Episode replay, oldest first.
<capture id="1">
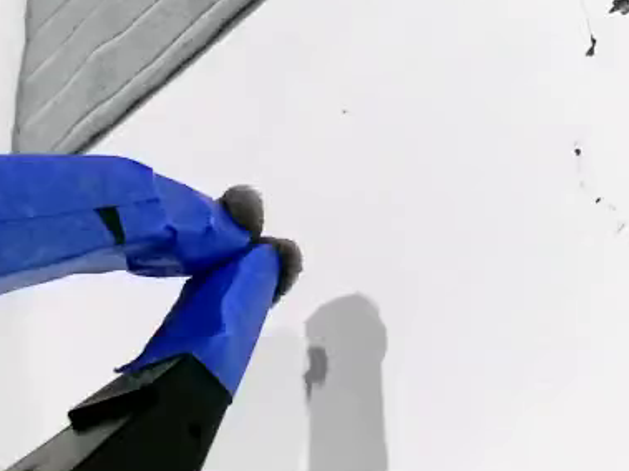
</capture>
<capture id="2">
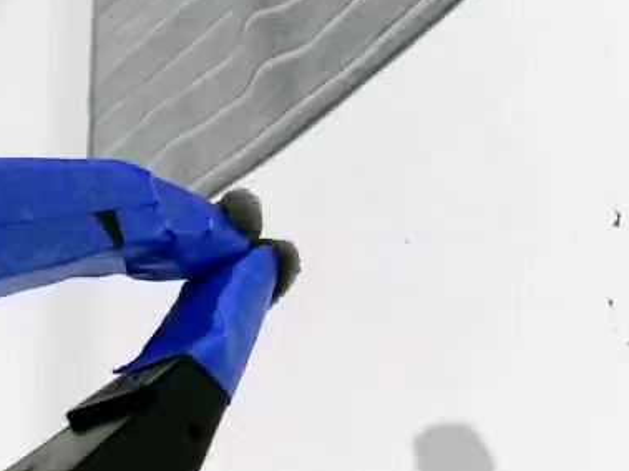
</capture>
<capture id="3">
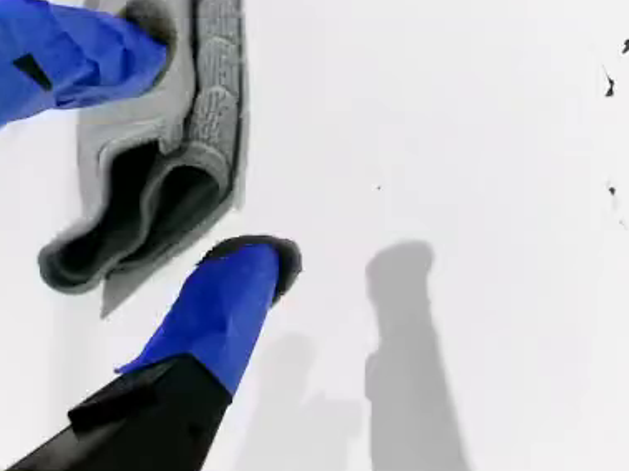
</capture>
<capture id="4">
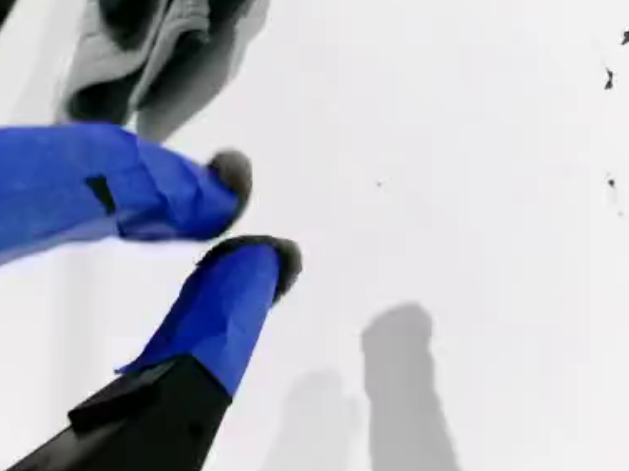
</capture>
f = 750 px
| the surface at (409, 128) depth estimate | 18 centimetres |
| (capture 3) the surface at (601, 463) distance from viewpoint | 12 centimetres |
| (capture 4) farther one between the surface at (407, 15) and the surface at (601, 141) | the surface at (407, 15) |
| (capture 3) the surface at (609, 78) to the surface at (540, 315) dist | 5 centimetres |
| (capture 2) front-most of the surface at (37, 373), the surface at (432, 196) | the surface at (432, 196) |
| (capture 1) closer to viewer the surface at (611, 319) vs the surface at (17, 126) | the surface at (611, 319) |
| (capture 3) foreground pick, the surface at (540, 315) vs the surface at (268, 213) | the surface at (540, 315) |
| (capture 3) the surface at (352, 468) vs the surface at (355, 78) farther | the surface at (355, 78) |
